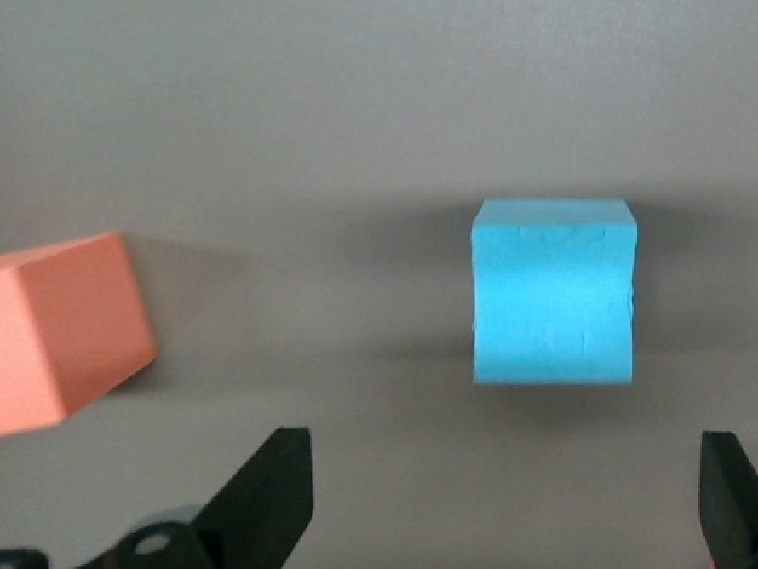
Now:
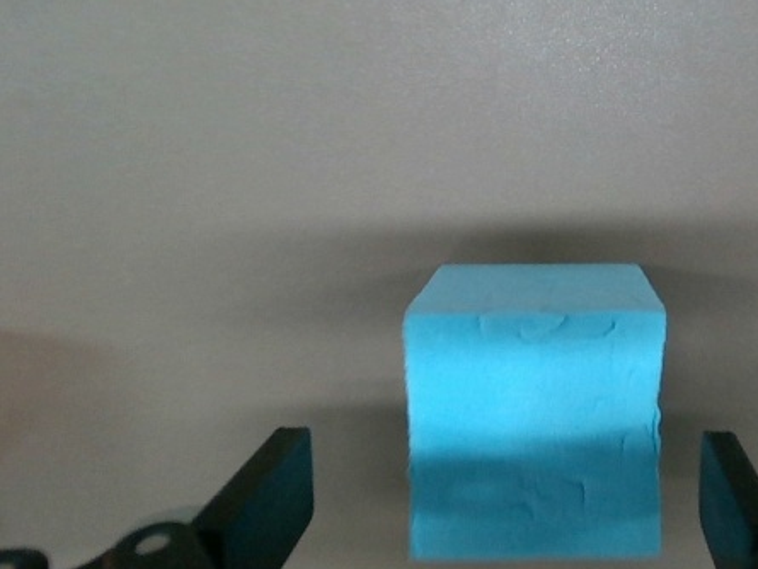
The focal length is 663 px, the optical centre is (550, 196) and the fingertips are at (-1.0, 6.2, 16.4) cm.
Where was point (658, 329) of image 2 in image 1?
[632, 236]
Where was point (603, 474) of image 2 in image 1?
[596, 328]
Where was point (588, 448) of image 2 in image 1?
[587, 312]
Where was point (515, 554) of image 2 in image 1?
[541, 377]
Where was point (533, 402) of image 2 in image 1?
[553, 281]
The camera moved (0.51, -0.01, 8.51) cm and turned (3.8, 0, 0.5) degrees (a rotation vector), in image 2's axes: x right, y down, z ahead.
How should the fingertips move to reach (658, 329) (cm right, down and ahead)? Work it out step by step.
In image 1: (632, 236)
Lens distortion: small
Without the rotation = (632, 236) rotated by (-3.8, 0, -0.5) degrees = (633, 280)
Disparity in y = 280 − 329 = -49 px
Pixels from centre = 280 − 196 = 84 px
Depth = (focal length × move down − pixels from centre × move ahead) / disparity = (663 × (-0.01) − 84 × 8.51) / (-49) = (-6.63 − 714.84) / (-49) = -721.47 / (-49) = 14.7 cm
Right of the camera = (x − centre x) × depth / focal length = (658 − 550) × 14.7 / 663 = 2.4 cm
Down from the camera = (y − centre y) × depth / focal length = (329 − 196) × 14.7 / 663 = 2.9 cm
From the fingertips = (right, down, depth) − fingertips = (2.4, 2.9, 14.7) − (-1.0, 6.2, 16.4) = (3.4, -3.3, -1.7) cm
Would closing now pinch that exact spot? no
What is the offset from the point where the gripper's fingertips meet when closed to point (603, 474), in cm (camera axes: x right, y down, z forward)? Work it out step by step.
In image 1: (596, 328)
Lens distortion: small
Without the rotation = (596, 328) rotated by (-3.8, 0, -0.5) degrees = (598, 374)
Disparity in y = 374 − 474 = -100 px
Pixels from centre = 374 − 196 = 178 px
Depth = (focal length × move down − pixels from centre × move ahead) / disparity = (663 × (-0.01) − 178 × 8.51) / (-100) = (-6.63 − 1514.78) / (-100) = -1521.41 / (-100) = 15.2 cm
Right of the camera = (x − centre x) × depth / focal length = (603 − 550) × 15.2 / 663 = 1.2 cm
Down from the camera = (y − centre y) × depth / focal length = (474 − 196) × 15.2 / 663 = 6.4 cm
From the fingertips = (right, down, depth) − fingertips = (1.2, 6.4, 15.2) − (-1.0, 6.2, 16.4) = (2.2, 0.2, -1.2) cm
Would closing now pinch that exact spot? maybe
